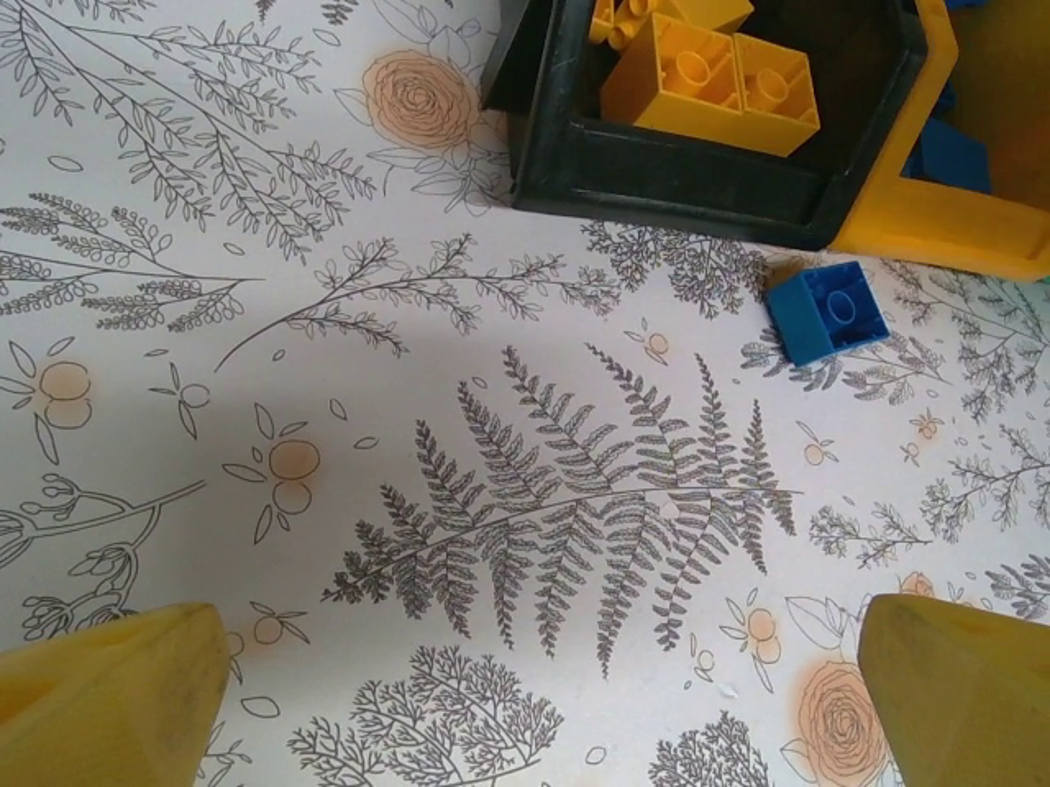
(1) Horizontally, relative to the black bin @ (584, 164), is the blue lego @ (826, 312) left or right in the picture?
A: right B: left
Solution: A
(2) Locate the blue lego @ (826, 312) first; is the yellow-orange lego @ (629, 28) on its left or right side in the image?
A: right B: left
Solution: B
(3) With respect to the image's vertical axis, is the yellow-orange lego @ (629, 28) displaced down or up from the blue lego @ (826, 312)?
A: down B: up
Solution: B
